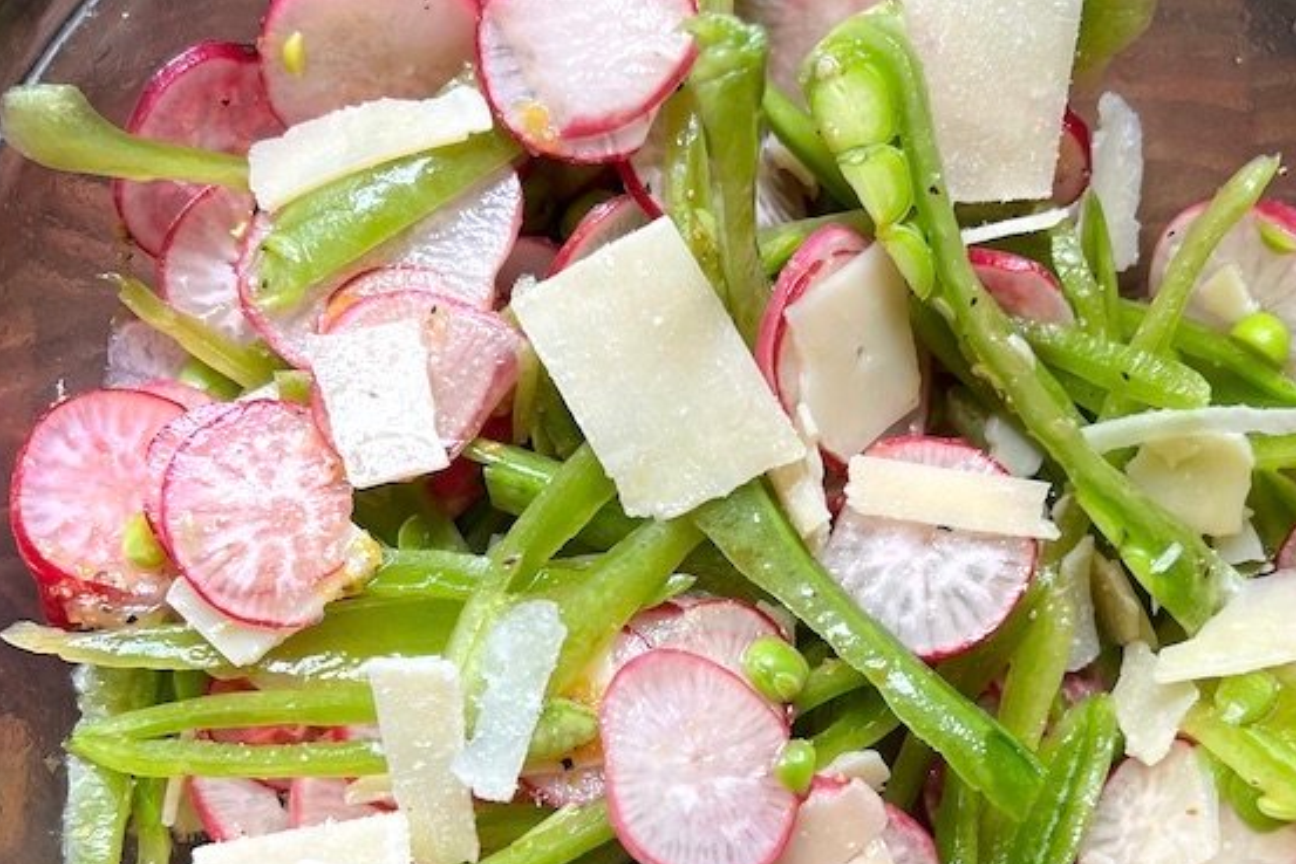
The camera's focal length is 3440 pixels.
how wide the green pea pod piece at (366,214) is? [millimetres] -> Roughly 10 millimetres.
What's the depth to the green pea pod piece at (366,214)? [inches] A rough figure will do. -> Roughly 18 inches.
